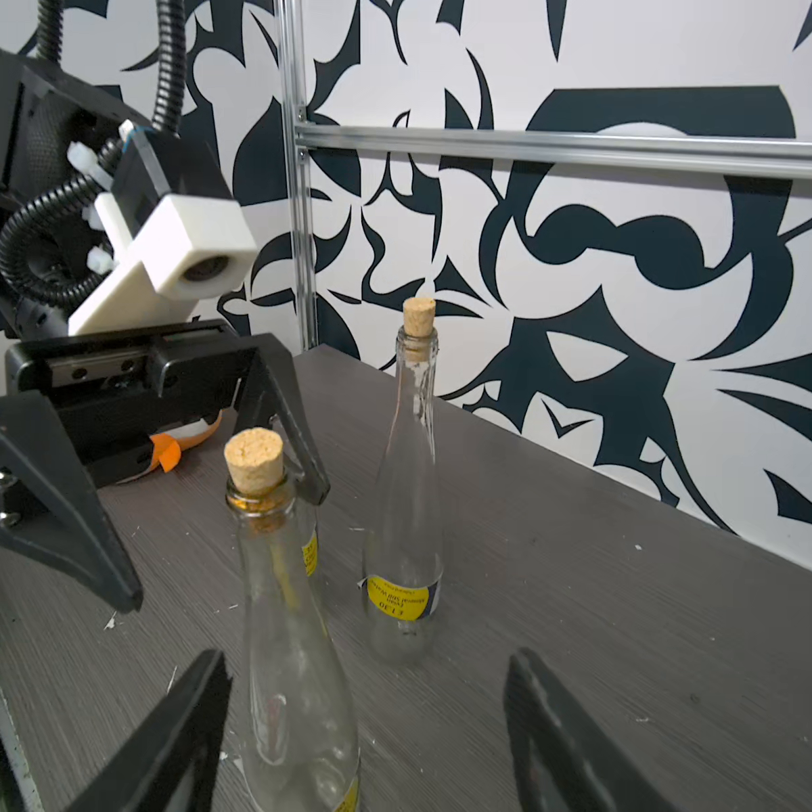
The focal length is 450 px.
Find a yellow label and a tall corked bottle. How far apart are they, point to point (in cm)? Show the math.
Yellow label: at (404, 601), depth: about 38.0 cm
Tall corked bottle: at (404, 536), depth: about 35.5 cm
Offset across the image: about 5.7 cm
Depth offset = 38.0 - 35.5 = 2.5 cm
Straight-line distance = sqrt(offset across the image^2 + depth offset^2) = sqrt(5.7^2 + 2.5^2) = 6.2 cm
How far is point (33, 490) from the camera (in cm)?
15.1
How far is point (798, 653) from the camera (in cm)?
45.4
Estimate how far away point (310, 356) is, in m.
0.97
